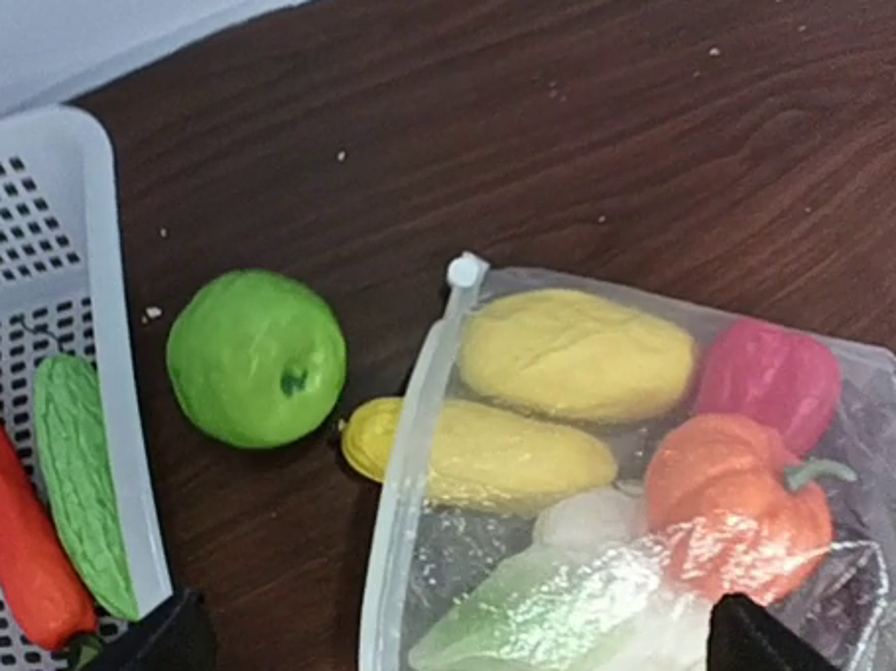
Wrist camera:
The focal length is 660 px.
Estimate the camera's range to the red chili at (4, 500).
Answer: 9.7 in
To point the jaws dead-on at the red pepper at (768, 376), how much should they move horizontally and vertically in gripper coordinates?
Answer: 5.5 in right, then 2.4 in down
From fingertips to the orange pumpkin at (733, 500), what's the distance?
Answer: 5.9 in
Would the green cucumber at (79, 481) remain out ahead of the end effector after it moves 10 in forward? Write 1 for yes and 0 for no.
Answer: 0
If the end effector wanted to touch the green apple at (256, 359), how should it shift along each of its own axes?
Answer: 3.2 in left, then 1.7 in down, then 6.2 in forward
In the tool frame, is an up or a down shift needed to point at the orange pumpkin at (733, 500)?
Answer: down
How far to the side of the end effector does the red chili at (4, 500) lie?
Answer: 8.2 in left
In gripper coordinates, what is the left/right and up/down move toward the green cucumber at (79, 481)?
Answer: 6.5 in left, then 3.5 in down
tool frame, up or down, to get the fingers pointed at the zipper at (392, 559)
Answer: down
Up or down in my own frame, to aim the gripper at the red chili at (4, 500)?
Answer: down
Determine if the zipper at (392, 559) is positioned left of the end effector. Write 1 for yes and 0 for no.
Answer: 1
